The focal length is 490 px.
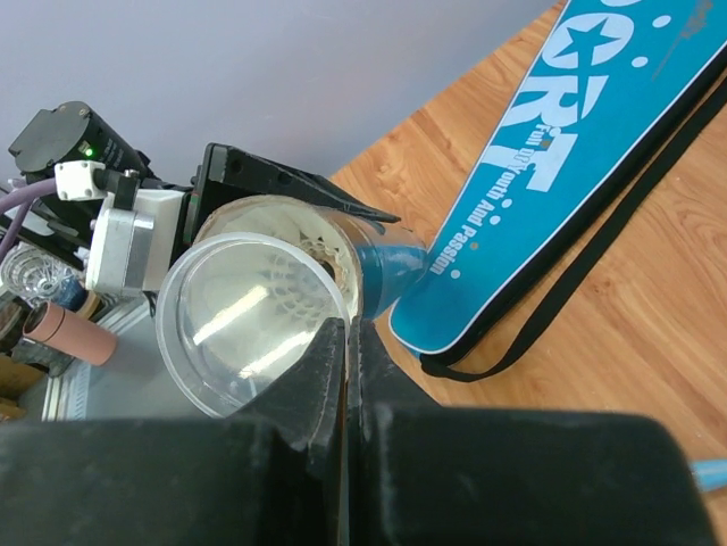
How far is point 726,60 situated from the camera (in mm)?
505

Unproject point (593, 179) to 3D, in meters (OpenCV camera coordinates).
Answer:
(0.236, -0.097, 0.507)

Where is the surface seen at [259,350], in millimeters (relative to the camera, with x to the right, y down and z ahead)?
(-34, 25, 159)

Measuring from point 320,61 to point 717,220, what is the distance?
53.1 centimetres

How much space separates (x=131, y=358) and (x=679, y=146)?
823 mm

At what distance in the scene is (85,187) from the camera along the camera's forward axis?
0.23 metres

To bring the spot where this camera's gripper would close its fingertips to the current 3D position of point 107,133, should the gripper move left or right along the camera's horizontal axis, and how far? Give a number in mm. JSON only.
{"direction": "left", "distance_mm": 148}

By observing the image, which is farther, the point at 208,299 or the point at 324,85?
the point at 324,85

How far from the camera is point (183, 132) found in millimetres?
716

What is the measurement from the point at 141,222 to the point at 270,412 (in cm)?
18.9

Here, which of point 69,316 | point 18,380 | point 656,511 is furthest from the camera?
point 18,380

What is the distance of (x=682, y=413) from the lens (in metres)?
0.38

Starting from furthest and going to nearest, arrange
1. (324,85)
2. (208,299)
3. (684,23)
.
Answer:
(324,85) → (684,23) → (208,299)

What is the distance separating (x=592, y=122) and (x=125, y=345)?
793 mm

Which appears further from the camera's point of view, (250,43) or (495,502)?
(250,43)

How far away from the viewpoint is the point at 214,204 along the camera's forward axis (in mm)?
282

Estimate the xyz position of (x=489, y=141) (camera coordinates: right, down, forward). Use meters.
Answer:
(0.156, -0.164, 0.611)

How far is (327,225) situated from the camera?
0.533 ft

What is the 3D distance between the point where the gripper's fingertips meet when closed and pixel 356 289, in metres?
0.02

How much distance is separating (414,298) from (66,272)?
75.4cm

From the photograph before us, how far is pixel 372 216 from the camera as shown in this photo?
0.31 metres

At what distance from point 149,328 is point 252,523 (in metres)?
0.87

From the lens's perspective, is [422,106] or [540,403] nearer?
[540,403]

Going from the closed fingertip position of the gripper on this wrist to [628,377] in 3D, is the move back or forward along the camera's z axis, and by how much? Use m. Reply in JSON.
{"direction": "forward", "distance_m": 0.265}

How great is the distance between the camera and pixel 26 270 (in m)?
0.91

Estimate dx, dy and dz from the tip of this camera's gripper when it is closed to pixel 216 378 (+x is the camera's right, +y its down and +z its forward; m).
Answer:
(-0.038, 0.018, 0.010)

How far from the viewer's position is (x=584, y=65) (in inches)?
23.46
